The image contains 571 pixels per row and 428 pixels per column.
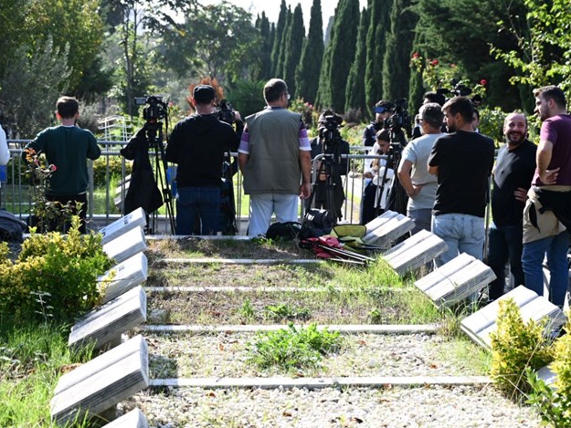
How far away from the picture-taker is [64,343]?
5.58 metres

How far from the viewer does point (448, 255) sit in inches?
319

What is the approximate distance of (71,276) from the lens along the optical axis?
244 inches

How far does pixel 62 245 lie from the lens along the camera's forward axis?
6789mm

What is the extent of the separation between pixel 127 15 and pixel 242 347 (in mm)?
39896

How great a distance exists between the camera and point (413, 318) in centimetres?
695

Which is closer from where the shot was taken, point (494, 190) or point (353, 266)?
point (494, 190)

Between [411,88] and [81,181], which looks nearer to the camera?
[81,181]

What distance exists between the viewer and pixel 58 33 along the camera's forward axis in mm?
29607

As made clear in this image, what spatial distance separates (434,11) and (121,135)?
945 centimetres

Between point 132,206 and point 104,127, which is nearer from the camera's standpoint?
point 132,206

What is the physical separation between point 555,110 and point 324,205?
4.08m

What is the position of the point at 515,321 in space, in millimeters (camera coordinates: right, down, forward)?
(1326, 622, 5242)

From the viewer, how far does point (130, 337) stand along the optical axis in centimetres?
623

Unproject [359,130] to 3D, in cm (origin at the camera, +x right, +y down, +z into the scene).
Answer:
(263, -299, 3215)

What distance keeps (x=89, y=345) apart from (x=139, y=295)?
1.50 feet

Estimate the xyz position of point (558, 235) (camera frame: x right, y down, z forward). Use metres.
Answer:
(2.09, 0.17, 6.96)

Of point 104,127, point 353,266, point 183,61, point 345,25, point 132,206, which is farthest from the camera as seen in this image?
point 183,61

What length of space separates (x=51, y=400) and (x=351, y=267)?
4700 millimetres

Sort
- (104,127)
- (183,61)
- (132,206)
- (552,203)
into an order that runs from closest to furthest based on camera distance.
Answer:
1. (552,203)
2. (132,206)
3. (104,127)
4. (183,61)

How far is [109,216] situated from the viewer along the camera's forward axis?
1240 centimetres

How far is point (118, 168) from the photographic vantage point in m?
19.6

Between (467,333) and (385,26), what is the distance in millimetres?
29864
